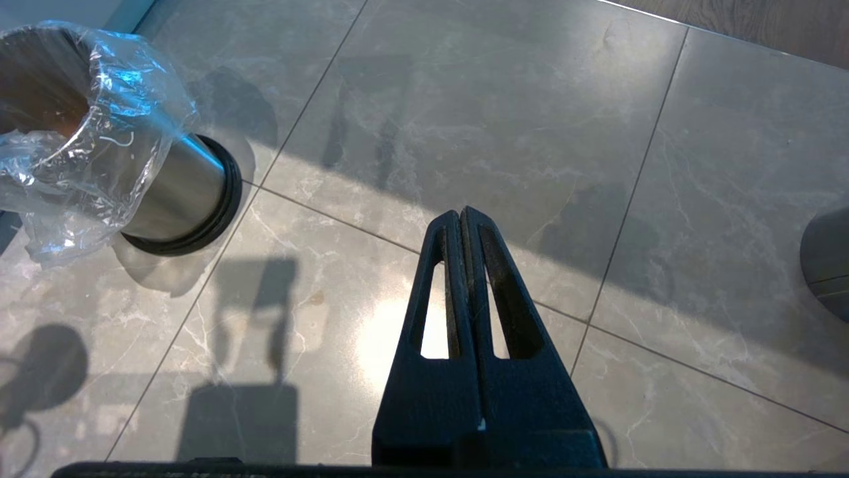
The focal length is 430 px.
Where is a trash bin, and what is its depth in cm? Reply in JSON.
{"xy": [107, 171], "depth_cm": 47.2}
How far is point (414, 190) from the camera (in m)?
0.710
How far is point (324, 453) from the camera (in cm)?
61.3
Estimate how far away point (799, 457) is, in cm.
57.5
